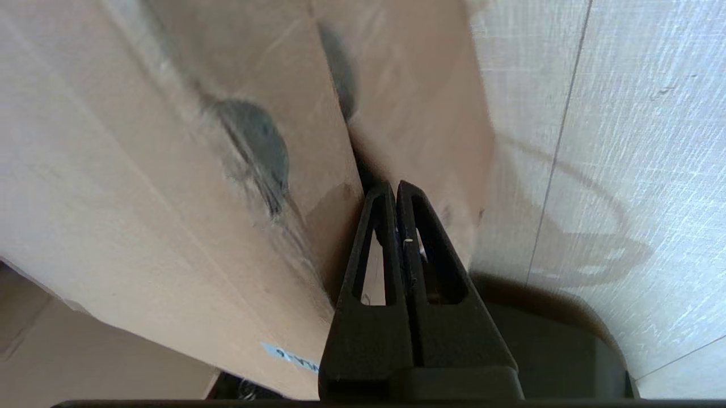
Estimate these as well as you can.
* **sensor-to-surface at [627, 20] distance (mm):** 173
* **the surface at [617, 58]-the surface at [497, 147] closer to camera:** surface at [617, 58]
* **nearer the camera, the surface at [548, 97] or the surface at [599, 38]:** surface at [599, 38]
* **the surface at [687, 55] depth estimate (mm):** 176
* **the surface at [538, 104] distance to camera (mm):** 229
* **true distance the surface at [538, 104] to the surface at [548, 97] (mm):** 8
